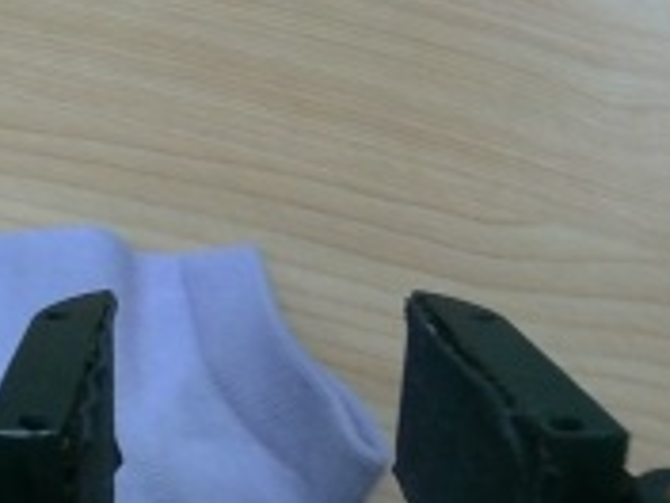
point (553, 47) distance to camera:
24.1 cm
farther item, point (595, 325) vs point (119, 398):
point (595, 325)
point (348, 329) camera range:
17.4 cm
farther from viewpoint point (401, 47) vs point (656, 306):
point (401, 47)
